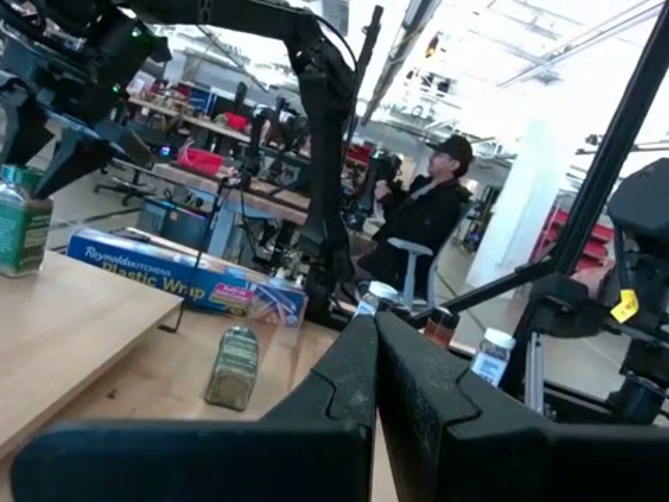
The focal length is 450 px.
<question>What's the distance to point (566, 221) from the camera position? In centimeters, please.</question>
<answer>74.6 cm</answer>
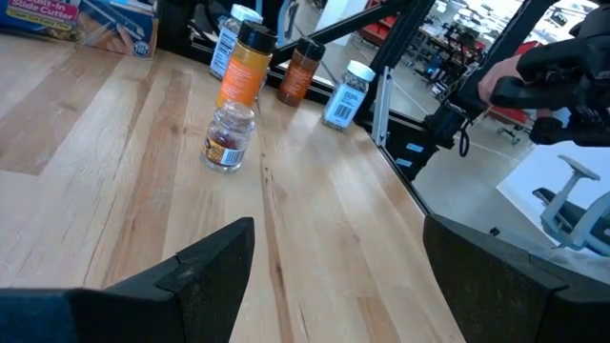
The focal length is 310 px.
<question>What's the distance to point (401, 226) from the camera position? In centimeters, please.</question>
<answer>37.3 cm</answer>
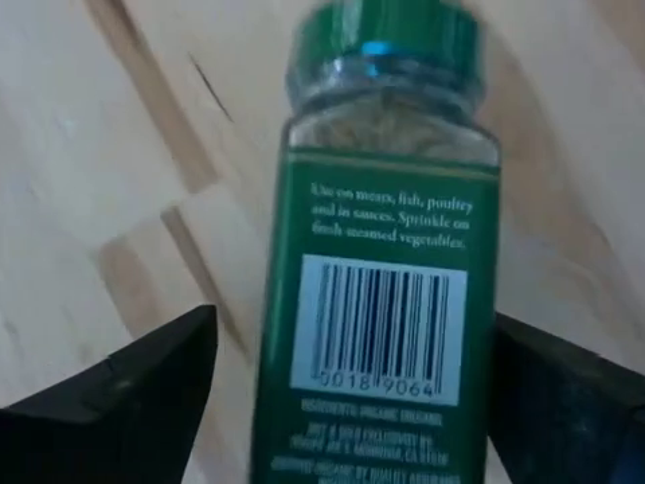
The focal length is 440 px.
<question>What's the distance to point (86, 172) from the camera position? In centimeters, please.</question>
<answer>12.0 cm</answer>
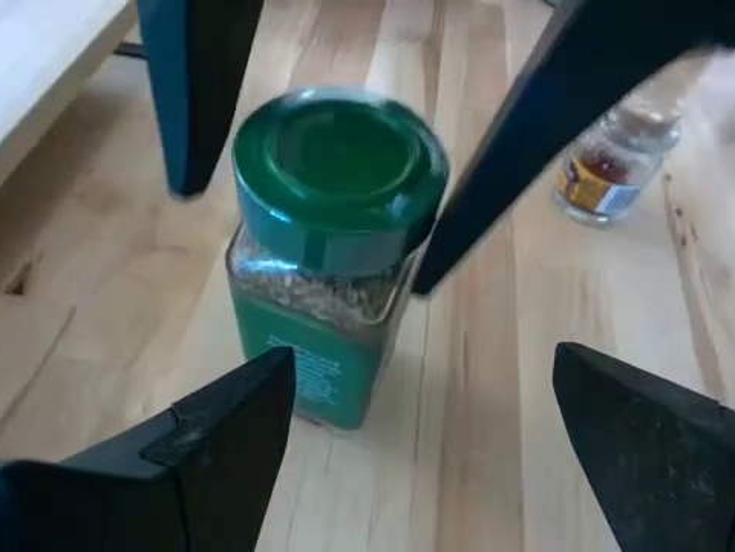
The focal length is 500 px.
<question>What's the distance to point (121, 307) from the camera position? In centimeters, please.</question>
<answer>19.4 cm</answer>
